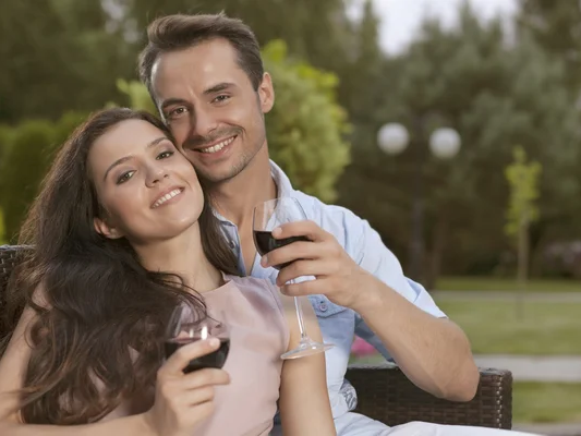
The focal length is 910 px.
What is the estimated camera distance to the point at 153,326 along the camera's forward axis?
2.29m

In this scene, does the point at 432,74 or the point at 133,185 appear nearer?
the point at 133,185

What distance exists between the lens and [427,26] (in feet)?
89.8

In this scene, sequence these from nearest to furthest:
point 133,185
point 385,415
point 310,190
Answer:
point 133,185, point 385,415, point 310,190

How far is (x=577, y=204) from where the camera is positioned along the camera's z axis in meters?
28.6

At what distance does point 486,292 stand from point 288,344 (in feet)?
72.3

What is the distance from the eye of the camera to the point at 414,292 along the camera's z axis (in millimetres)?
2780

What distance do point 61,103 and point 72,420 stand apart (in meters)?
21.6

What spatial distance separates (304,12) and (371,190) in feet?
22.0

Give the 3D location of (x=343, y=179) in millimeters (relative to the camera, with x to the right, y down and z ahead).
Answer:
(1583, -1147, 26876)

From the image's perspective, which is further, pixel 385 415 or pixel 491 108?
pixel 491 108

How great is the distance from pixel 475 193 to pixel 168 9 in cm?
1084

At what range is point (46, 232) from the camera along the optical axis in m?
2.51

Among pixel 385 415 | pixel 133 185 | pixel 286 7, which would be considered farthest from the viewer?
pixel 286 7

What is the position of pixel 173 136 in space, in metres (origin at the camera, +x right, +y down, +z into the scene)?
(-0.34, -0.24, 2.63)

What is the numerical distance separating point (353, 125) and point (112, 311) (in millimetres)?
24640

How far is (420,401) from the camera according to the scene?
281 cm

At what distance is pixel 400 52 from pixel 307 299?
25.8 metres

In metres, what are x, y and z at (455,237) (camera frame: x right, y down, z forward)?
(5.25, 0.61, 28.91)

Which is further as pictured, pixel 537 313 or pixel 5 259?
pixel 537 313

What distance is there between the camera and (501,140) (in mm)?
26097

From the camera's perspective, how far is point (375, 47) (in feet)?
87.6

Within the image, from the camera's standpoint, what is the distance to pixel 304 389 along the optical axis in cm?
235
